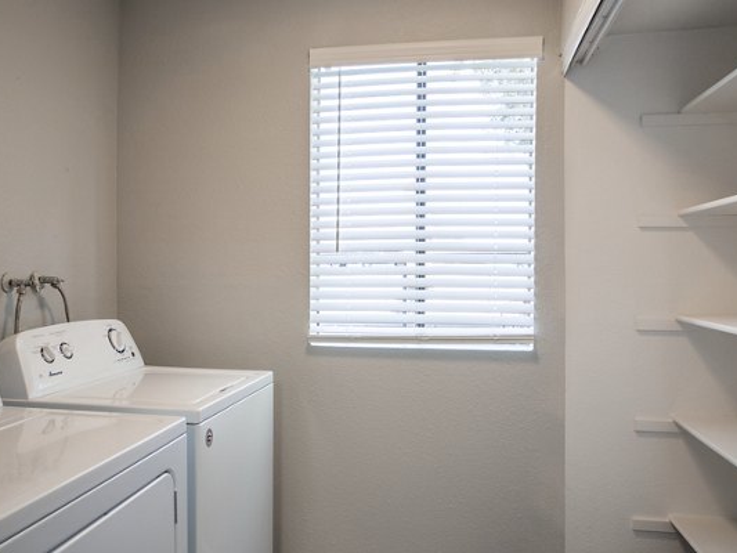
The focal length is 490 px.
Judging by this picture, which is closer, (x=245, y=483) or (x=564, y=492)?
(x=245, y=483)

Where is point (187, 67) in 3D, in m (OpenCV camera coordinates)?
(-0.77, -0.89, 2.04)

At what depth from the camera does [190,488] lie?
1246 mm

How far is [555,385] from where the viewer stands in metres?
1.88

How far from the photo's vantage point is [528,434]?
189 cm

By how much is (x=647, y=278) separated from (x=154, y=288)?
6.40 ft

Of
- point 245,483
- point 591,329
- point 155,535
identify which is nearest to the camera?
point 155,535

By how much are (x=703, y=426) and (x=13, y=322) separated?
2.33 m

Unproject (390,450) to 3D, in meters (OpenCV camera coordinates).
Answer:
(0.09, 0.69, 1.94)

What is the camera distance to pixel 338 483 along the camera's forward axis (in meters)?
1.97

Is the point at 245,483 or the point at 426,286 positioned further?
the point at 426,286

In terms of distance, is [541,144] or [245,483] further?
[541,144]

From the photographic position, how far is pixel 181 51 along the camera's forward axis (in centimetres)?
204

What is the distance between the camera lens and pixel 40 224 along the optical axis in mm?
1675

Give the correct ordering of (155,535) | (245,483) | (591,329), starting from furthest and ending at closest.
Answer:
(591,329) → (245,483) → (155,535)

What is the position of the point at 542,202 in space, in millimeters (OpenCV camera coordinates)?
(661, -281, 1882)

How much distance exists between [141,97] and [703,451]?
258 centimetres

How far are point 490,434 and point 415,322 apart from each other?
52 centimetres

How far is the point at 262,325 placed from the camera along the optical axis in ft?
6.57

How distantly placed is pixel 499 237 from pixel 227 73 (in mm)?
1299

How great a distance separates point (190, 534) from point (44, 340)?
2.47 ft

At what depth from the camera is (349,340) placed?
1.97m

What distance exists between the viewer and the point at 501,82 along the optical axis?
75.1 inches
